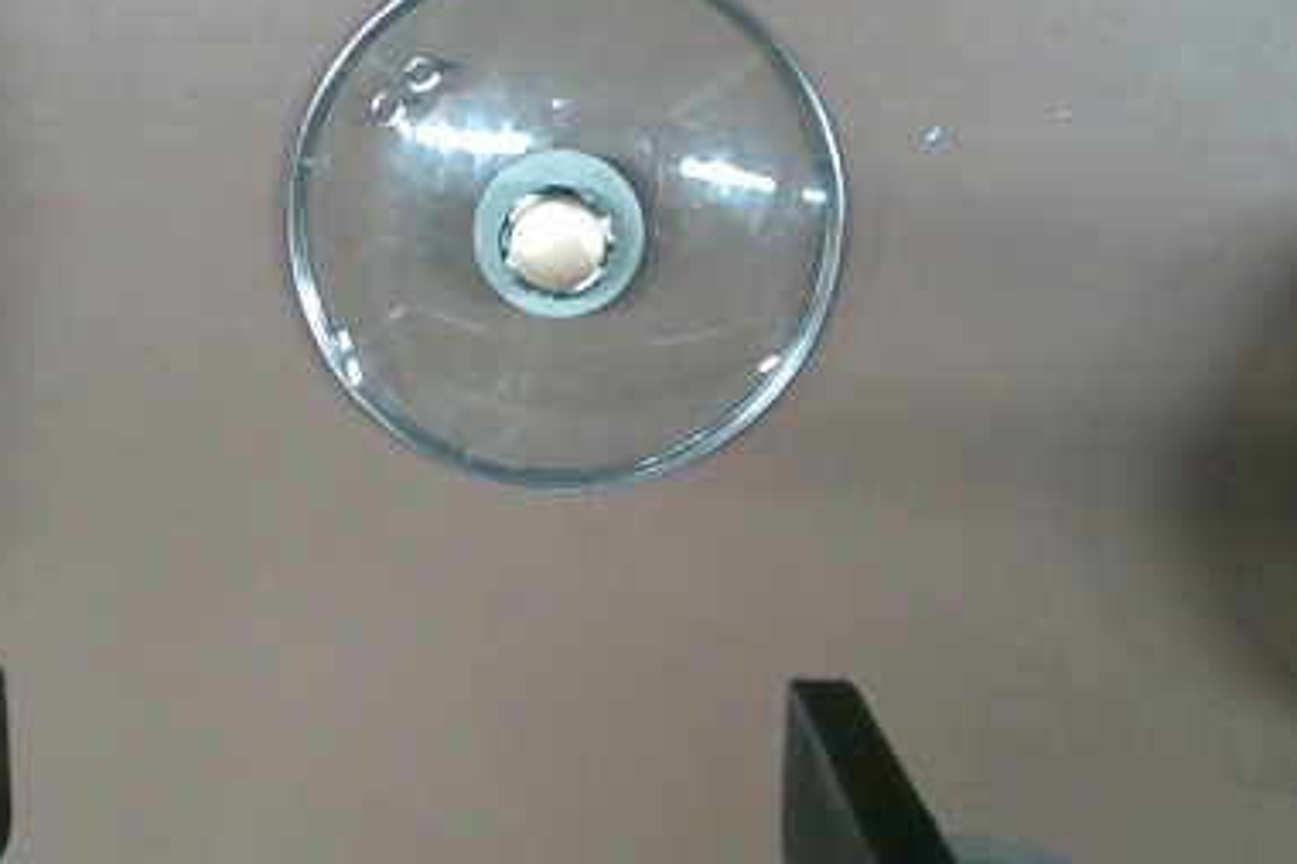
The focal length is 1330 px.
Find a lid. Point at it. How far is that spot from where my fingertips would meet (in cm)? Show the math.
Where the fingertips would meet: pixel (398, 750), depth ≈ 16.4 cm
Lid: pixel (564, 186), depth ≈ 53.7 cm
Ahead = object depth - fingertip depth = 53.7 - 16.4 = 37.3 cm
Right of the fingertips ≈ 4.4 cm
Down from the fingertips ≈ -8.8 cm
Distance = √(ahead² + right² + down²) = √(37.3² + 4.4² + (-8.8)²) = 38.6 cm
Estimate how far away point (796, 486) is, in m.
0.59
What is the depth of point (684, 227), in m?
0.58
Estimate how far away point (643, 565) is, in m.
0.60
